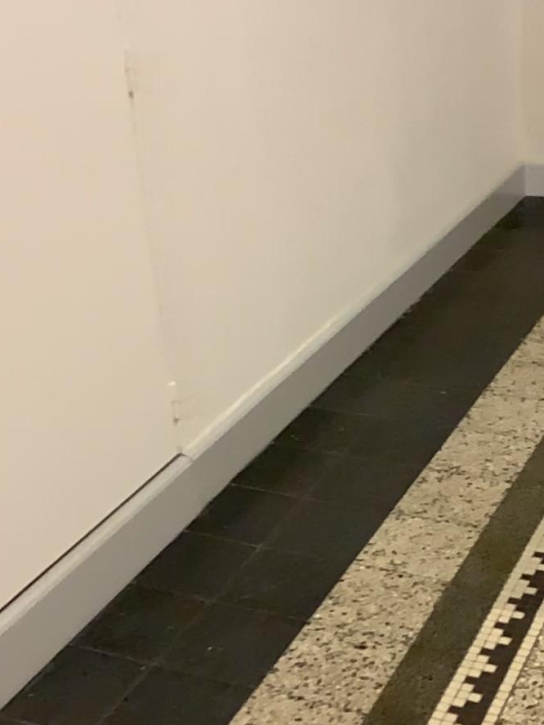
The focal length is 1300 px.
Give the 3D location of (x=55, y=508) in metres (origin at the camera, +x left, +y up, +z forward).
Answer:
(0.38, -0.26, 2.31)

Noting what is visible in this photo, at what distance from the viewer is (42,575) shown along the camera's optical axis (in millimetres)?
2295

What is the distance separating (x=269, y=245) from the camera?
9.70 feet

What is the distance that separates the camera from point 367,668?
7.11 feet

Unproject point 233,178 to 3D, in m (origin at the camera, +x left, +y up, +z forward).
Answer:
(0.08, 0.39, 2.77)

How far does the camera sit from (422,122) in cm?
368

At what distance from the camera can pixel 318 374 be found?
321 centimetres

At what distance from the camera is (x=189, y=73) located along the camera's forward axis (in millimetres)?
2567

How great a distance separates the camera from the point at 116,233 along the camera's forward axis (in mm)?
2388

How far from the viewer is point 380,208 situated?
3485mm

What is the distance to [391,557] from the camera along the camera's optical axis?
8.12 feet

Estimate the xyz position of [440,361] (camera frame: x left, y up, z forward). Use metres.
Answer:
(-0.43, 0.00, 3.31)
